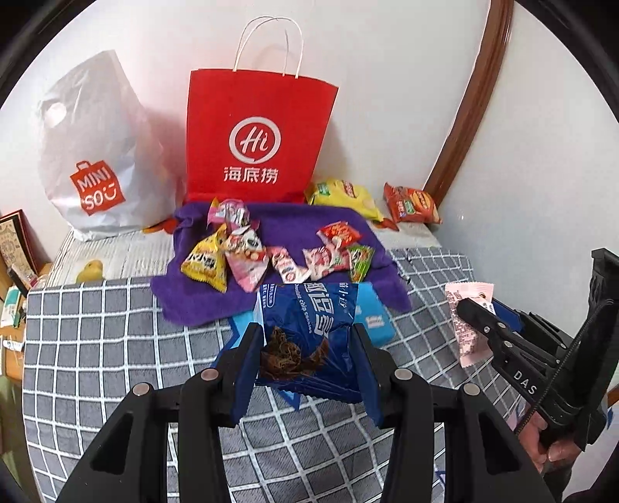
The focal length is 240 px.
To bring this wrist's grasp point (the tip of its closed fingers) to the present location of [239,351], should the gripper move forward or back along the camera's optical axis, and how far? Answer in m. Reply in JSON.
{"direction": "back", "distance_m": 0.039}

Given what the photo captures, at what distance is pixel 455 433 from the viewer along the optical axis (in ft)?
0.17

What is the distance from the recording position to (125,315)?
0.807ft

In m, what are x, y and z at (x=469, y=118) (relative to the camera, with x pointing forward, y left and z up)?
(0.466, -0.480, 0.441)

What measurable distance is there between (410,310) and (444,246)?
1.430 ft

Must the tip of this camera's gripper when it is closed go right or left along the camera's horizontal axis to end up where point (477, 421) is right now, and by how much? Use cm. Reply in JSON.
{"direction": "right", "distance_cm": 5.3}

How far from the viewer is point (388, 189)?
60.1cm

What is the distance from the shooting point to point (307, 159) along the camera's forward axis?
385mm

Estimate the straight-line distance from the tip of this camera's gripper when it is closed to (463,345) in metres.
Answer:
0.14

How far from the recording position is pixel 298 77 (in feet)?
0.89

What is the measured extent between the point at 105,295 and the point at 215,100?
0.32 meters

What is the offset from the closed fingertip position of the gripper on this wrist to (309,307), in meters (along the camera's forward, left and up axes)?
(-0.013, -0.002, 0.016)

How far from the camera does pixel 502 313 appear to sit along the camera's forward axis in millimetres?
160

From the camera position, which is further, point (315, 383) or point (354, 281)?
point (354, 281)

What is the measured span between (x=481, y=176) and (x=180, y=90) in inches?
30.49

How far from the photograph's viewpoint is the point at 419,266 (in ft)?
1.52

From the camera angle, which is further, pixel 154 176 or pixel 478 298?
pixel 154 176

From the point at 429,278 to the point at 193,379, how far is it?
478mm

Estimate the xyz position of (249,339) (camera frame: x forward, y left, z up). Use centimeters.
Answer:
(10.0, 2.5, -3.1)

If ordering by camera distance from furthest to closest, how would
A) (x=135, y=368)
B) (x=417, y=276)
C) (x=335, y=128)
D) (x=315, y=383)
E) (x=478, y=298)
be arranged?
1. (x=335, y=128)
2. (x=417, y=276)
3. (x=135, y=368)
4. (x=478, y=298)
5. (x=315, y=383)

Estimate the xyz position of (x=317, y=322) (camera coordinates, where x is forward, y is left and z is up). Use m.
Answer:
(0.115, -0.006, -0.026)

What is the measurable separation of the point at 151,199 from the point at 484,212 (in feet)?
2.60

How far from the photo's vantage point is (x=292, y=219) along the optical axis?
1.485ft

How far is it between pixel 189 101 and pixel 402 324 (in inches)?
18.77

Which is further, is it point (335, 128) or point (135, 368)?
point (335, 128)

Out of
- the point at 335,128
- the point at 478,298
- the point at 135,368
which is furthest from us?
the point at 335,128

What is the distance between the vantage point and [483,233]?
534 mm
